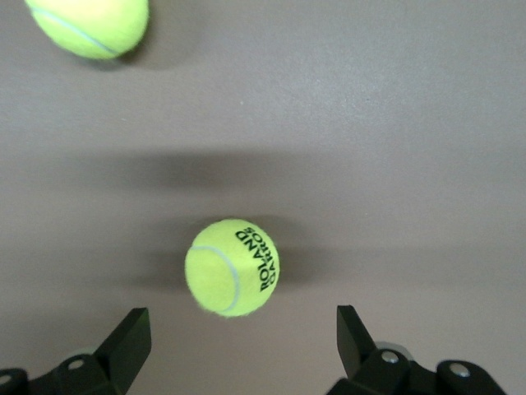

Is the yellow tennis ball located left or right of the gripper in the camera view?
left
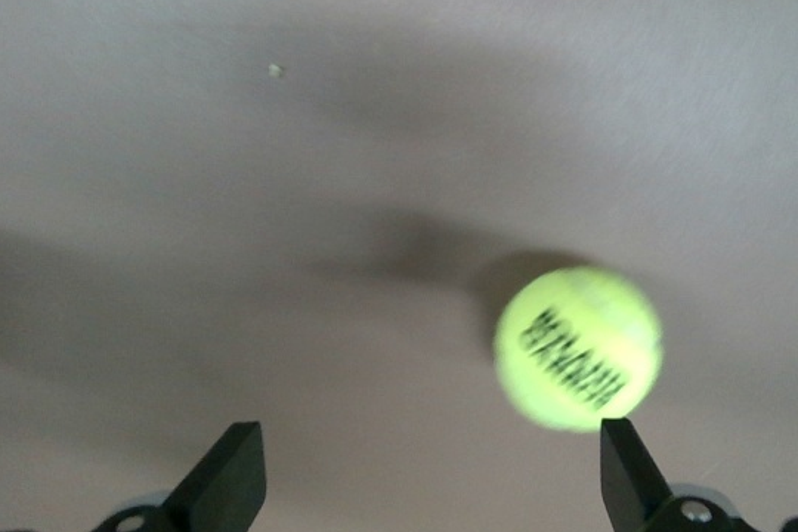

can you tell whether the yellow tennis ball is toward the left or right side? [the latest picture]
right
